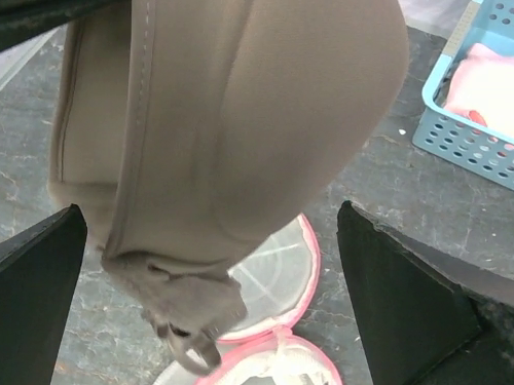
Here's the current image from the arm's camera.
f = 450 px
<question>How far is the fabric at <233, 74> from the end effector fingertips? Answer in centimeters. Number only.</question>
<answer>5.8</answer>
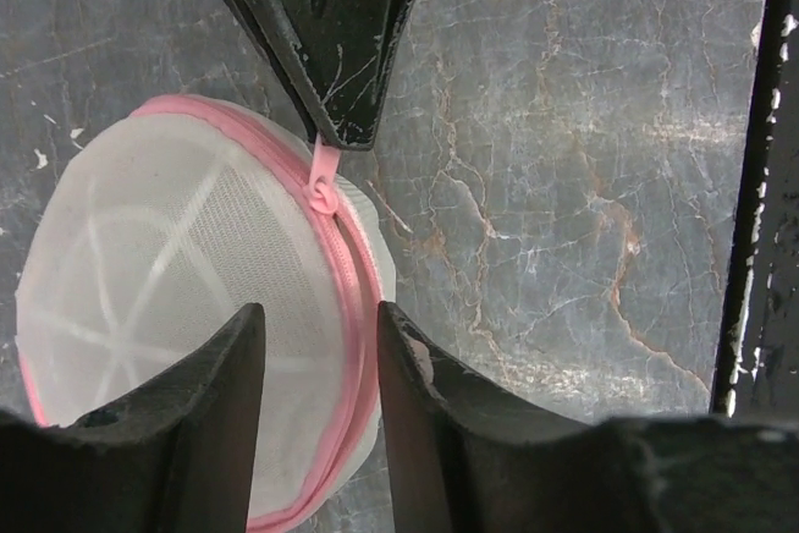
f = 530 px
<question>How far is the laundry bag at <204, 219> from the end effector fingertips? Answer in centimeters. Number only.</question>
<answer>4.5</answer>
